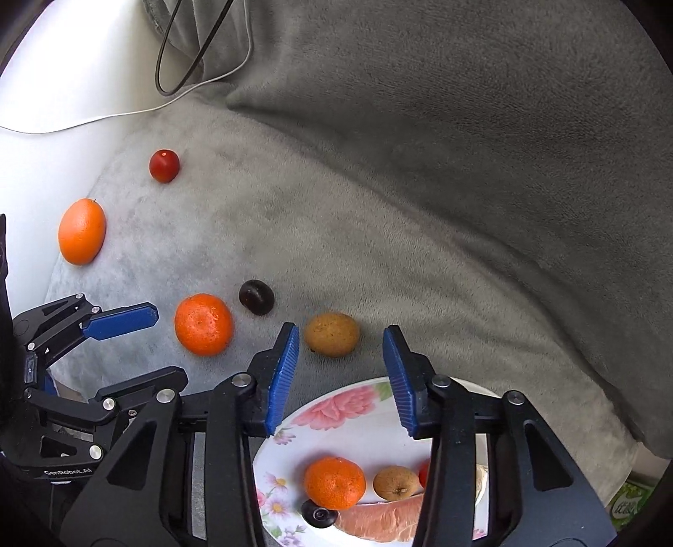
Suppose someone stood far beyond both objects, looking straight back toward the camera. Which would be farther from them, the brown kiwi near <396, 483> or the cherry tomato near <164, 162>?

The brown kiwi.

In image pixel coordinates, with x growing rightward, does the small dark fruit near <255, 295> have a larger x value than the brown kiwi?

No.

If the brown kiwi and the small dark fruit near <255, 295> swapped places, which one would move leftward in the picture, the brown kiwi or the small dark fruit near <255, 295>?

The brown kiwi.

